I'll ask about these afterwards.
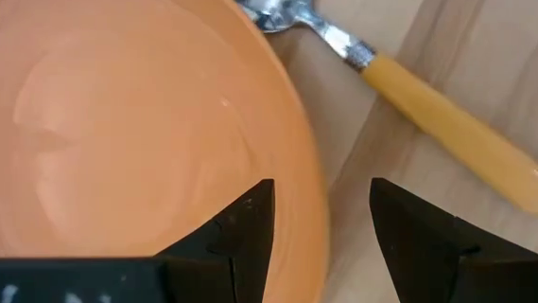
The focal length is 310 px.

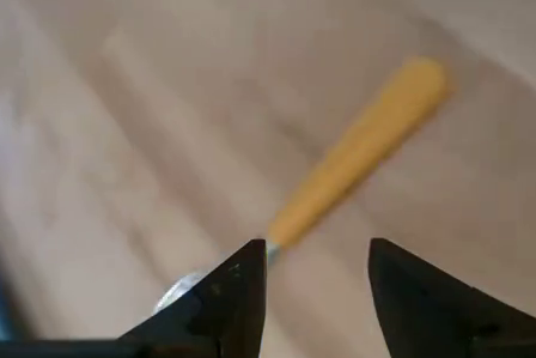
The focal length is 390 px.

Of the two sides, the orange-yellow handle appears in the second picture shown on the right.
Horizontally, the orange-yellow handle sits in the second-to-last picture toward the right.
